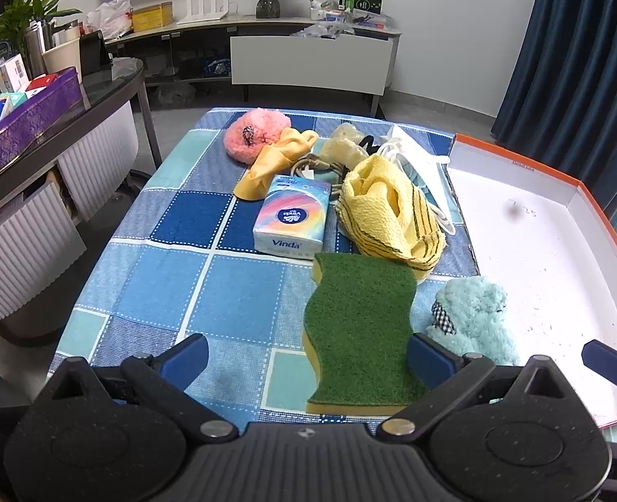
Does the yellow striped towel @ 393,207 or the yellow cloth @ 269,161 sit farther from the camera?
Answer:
The yellow cloth is farther.
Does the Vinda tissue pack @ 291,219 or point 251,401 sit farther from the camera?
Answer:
The Vinda tissue pack @ 291,219 is farther.
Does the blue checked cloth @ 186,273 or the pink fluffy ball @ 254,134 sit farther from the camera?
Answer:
The pink fluffy ball is farther.
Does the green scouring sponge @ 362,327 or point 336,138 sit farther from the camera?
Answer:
Point 336,138 is farther.
